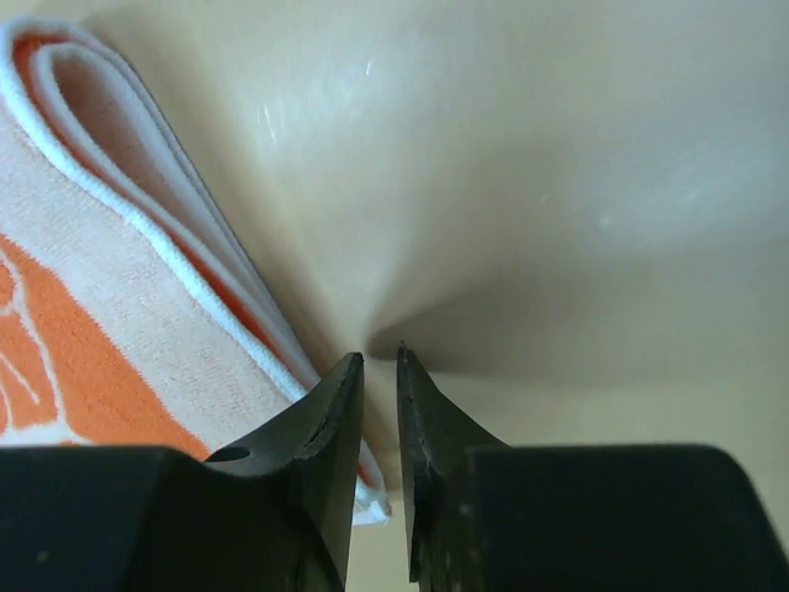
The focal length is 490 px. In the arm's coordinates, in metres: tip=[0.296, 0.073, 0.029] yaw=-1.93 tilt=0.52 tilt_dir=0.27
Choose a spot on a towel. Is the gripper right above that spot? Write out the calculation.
Towel: at (146, 333)
Where the gripper would land: (387, 351)
Offset right in the image ≈ -0.074 m
Offset up in the image ≈ 0.005 m
Image right, in the arm's axes = (cos(yaw), sin(yaw)) = (cos(-1.93), sin(-1.93)) = (-0.352, -0.936)
Image up, in the arm's axes = (-sin(yaw), cos(yaw)) = (0.936, -0.352)
Move = offset right · image right + offset up · image up = -0.074 · (-0.352, -0.936) + 0.005 · (0.936, -0.352) = (0.031, 0.068) m
Goal = tip + move = (0.296, 0.073) + (0.031, 0.068) = (0.327, 0.141) m
Length of the move = √(0.031² + 0.068²) = 0.075 m
Lined up (within 0.02 m)? 0.075 ≥ 0.02, so no
